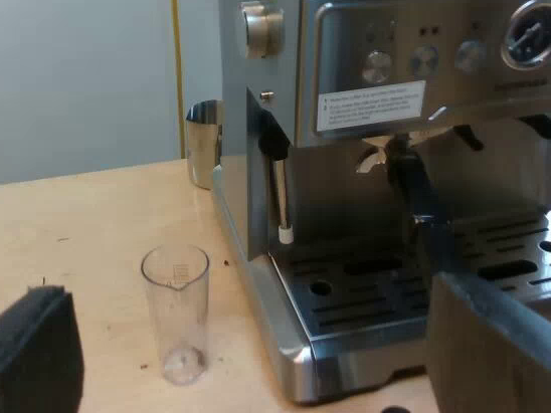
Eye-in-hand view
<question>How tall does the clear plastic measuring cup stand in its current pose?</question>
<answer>I'd say 11.3 cm.</answer>
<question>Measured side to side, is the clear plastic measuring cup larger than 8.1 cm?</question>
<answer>no</answer>
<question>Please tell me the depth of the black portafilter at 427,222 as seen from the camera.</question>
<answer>Close to 35.9 cm.</answer>
